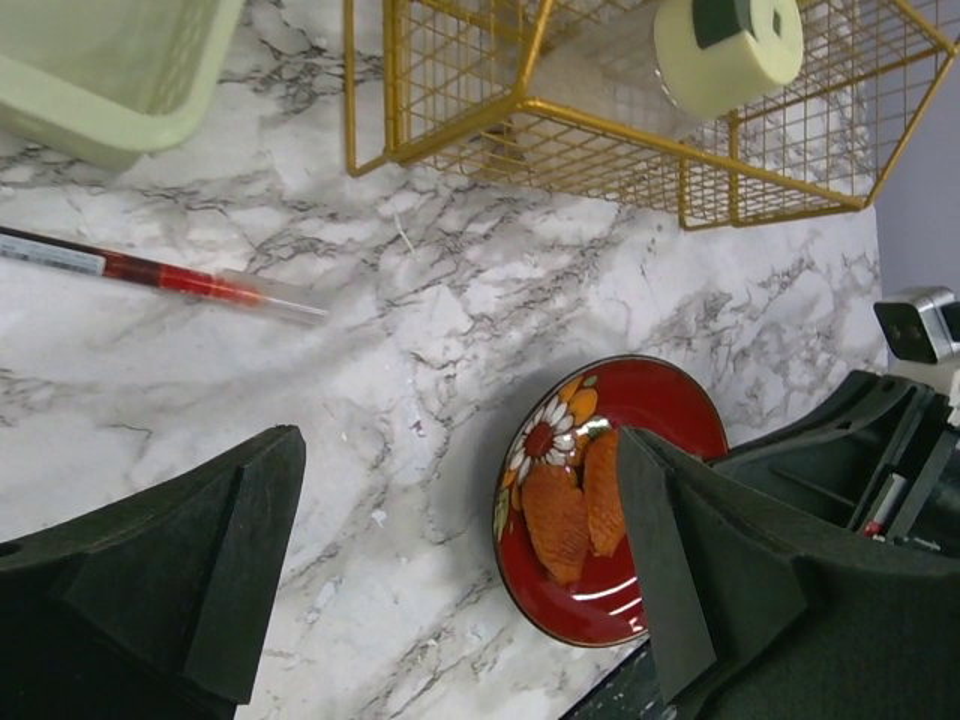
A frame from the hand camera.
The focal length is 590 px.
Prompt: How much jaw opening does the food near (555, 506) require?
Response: About 3.1 cm

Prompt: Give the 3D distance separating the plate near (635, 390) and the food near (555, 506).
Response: About 7.9 cm

